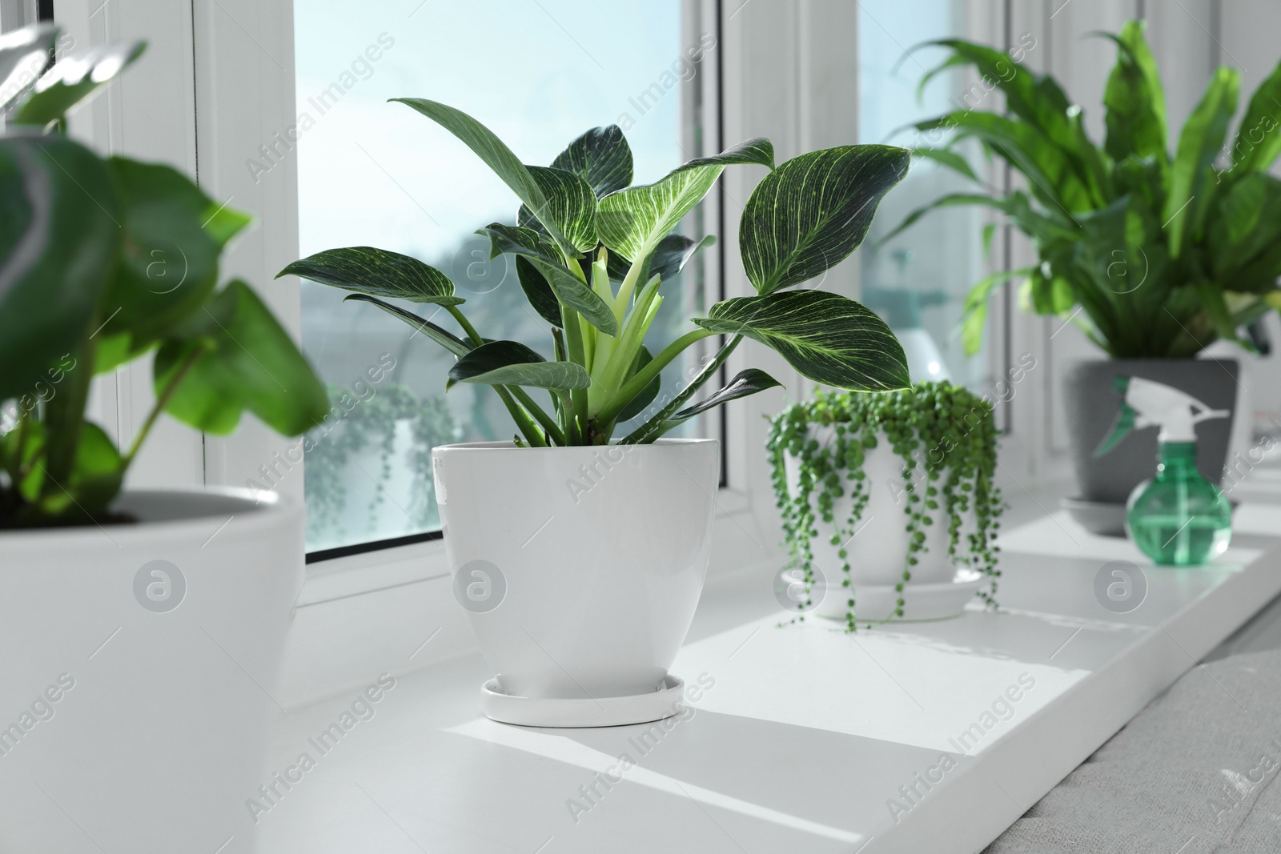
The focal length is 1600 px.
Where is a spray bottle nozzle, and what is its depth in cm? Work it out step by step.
Location: (1156, 412)
Edge pixels: (1120, 412), (1230, 412)
Apparent size = 1230 - 1120 = 110 px
Real size: about 9.9 cm
Depth = focal length * real size / apparent size = 1600 * 9.9 / 110 = 144.0 cm
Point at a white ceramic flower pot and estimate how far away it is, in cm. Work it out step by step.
Location: (580, 563)
Edge pixels: (556, 723), (595, 447)
Apparent size = sqrt((595 - 556)^2 + (723 - 447)^2) = 279 px
Real size: about 16.5 cm
Depth = focal length * real size / apparent size = 1600 * 16.5 / 279 = 94.6 cm
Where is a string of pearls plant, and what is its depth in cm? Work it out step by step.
Location: (928, 475)
Edge pixels: (774, 467), (994, 483)
Apparent size = sqrt((994 - 774)^2 + (483 - 467)^2) = 221 px
Real size: about 16.3 cm
Depth = focal length * real size / apparent size = 1600 * 16.3 / 221 = 118.0 cm
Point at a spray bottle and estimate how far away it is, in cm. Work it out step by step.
Location: (1178, 483)
Edge pixels: (1146, 379), (1191, 565)
Apparent size = sqrt((1191 - 1146)^2 + (565 - 379)^2) = 191 px
Real size: about 17.0 cm
Depth = focal length * real size / apparent size = 1600 * 17.0 / 191 = 142.4 cm
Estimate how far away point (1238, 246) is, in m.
1.56
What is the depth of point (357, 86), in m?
1.11
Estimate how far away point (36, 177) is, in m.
0.66
